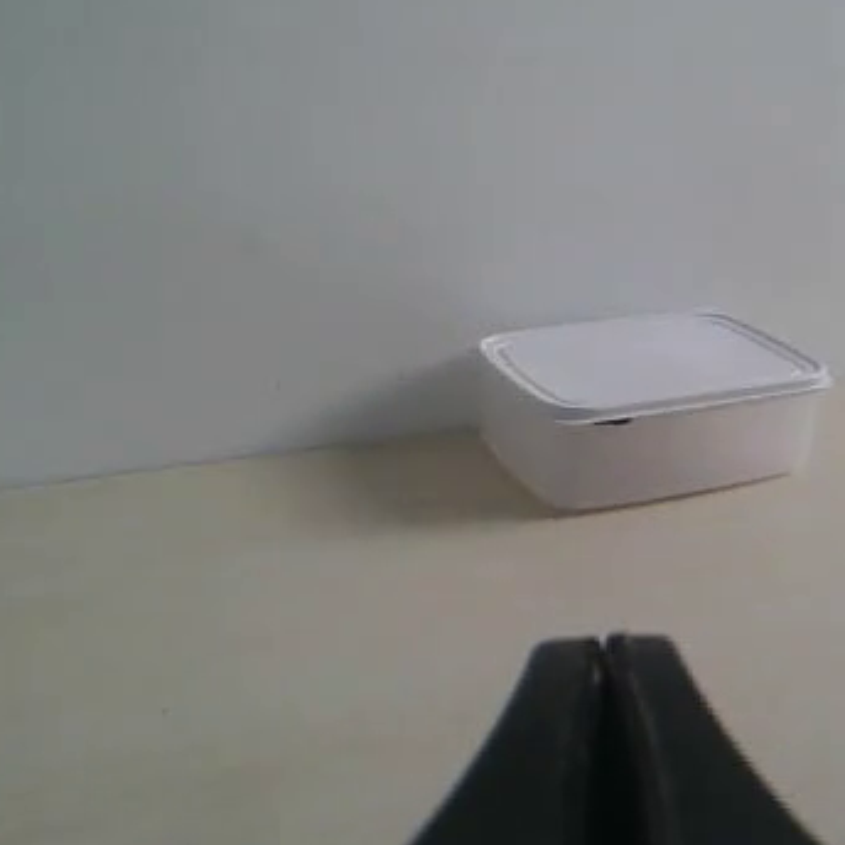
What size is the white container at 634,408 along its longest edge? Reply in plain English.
Roughly 20.0 centimetres.
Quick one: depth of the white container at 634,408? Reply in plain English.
62.9 centimetres, roughly.
